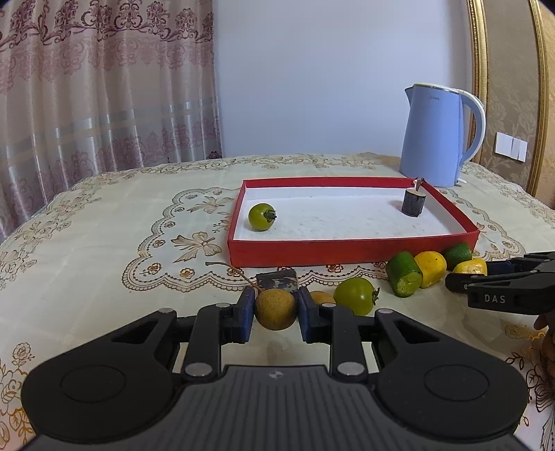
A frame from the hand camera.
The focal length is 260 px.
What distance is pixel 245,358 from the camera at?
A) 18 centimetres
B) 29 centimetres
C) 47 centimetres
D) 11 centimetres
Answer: A
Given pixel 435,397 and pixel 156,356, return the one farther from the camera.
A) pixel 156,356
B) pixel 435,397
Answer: A
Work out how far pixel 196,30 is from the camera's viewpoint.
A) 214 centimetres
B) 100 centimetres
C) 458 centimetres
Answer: B
